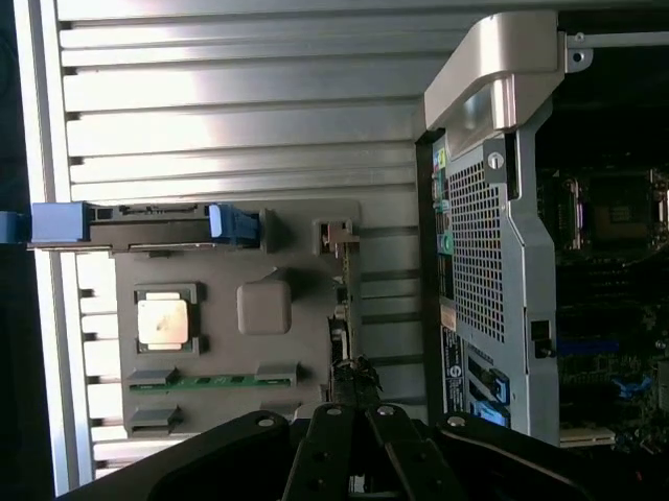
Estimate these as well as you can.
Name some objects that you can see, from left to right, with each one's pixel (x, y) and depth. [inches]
silver CPU processor: [162, 317], 13.9 in
green RAM stick: [220, 381], 14.0 in
gray square block: [263, 306], 9.1 in
computer motherboard: [603, 177], 14.2 in

